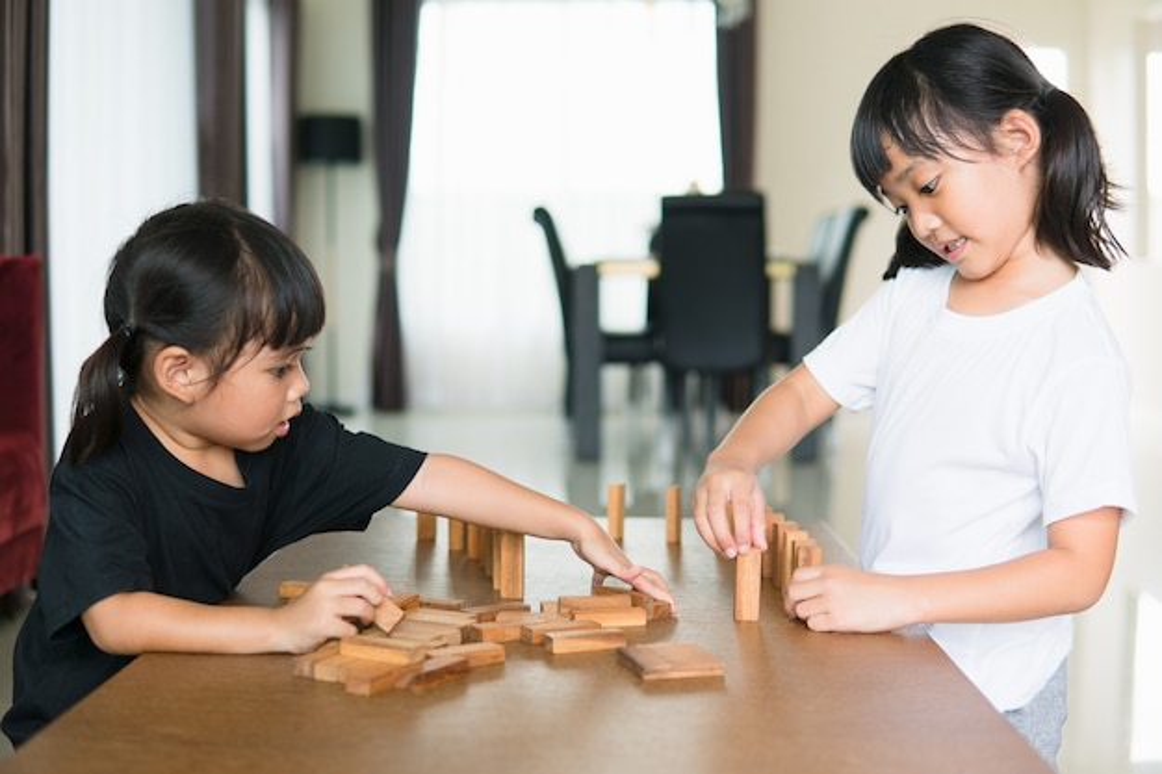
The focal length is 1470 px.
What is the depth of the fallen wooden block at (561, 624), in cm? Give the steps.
Opposite edges: (521, 638), (600, 624)
Real size ≈ 5.9 cm
Apparent size = √((600 - 521)² + (638 - 624)²) = 80 px
Depth = focal length × real size / apparent size = 1470 × 5.9 / 80 = 108.4 cm
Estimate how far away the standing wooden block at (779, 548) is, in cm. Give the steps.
Opposite edges: (782, 520), (779, 587)
Real size ≈ 6.2 cm
Apparent size = √((782 - 779)² + (587 - 520)²) = 67 px
Depth = focal length × real size / apparent size = 1470 × 6.2 / 67 = 136.0 cm
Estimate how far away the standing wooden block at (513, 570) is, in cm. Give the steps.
Opposite edges: (512, 532), (511, 600)
Real size ≈ 6.0 cm
Apparent size = √((512 - 511)² + (600 - 532)²) = 68 px
Depth = focal length × real size / apparent size = 1470 × 6.0 / 68 = 129.7 cm
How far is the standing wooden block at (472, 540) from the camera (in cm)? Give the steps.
Opposite edges: (473, 524), (473, 559)
Real size ≈ 3.6 cm
Apparent size = 559 - 524 = 35 px
Depth = focal length × real size / apparent size = 1470 × 3.6 / 35 = 151.2 cm
